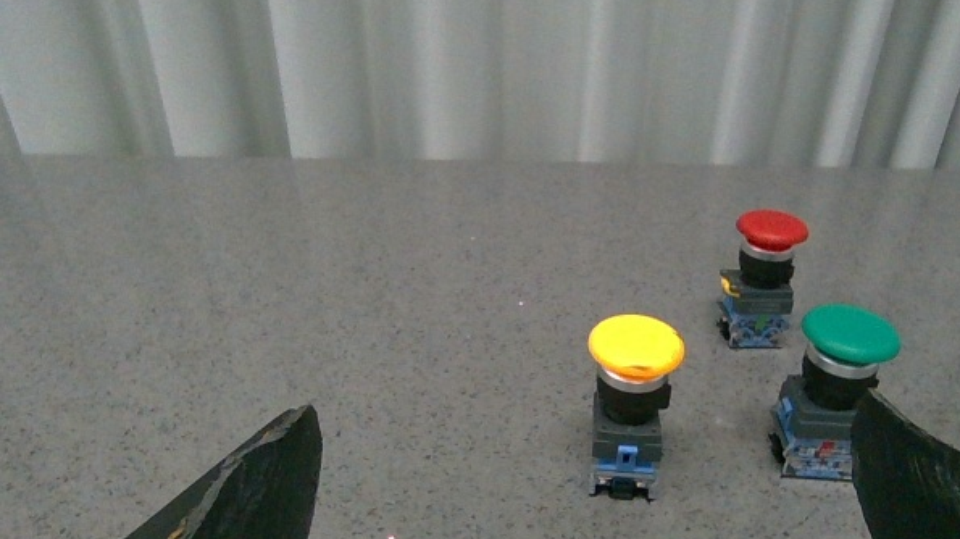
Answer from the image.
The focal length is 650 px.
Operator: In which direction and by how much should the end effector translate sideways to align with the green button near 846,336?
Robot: The horizontal offset in the image from the tool tip to the green button near 846,336 is 12.7 cm to the right.
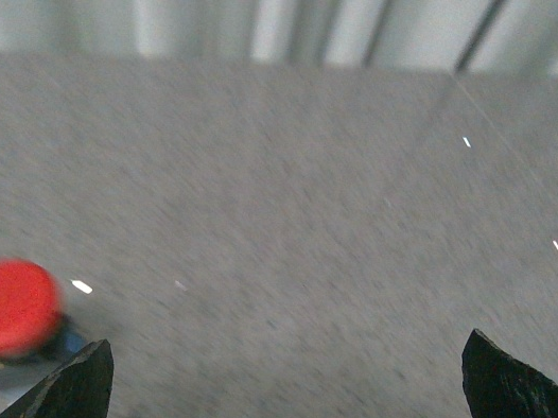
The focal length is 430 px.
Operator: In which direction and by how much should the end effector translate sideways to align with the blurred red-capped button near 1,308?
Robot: The horizontal offset in the image from the tool tip to the blurred red-capped button near 1,308 is 9.3 cm to the left.
